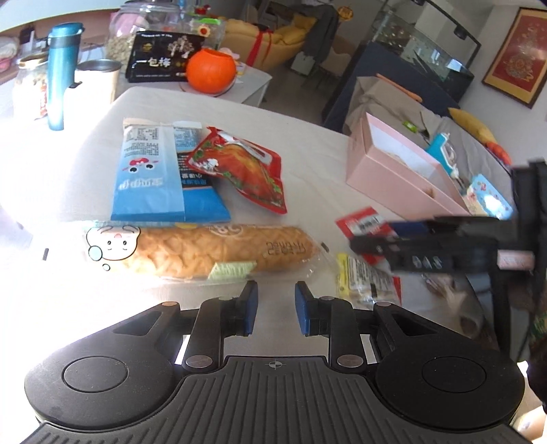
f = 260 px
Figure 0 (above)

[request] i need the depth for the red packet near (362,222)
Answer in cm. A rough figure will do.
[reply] 28cm.
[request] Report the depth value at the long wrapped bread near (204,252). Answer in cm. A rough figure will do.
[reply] 14cm.
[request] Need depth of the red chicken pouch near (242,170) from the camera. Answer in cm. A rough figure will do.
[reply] 23cm.
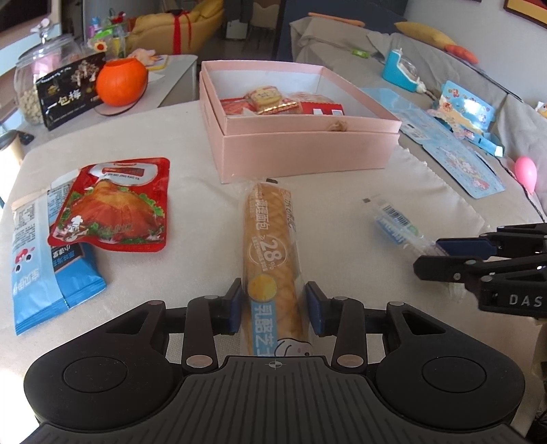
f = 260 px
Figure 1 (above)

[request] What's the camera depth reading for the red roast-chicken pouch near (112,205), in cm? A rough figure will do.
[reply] 17cm.
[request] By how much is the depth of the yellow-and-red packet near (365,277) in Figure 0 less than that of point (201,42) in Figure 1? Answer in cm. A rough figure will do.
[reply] 127cm.
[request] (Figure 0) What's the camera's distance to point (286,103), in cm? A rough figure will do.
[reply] 218cm.
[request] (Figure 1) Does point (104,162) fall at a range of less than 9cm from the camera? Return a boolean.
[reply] False
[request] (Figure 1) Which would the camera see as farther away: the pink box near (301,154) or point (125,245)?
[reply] The pink box near (301,154).
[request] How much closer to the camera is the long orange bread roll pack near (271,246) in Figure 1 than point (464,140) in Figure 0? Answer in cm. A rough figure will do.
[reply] 112cm.
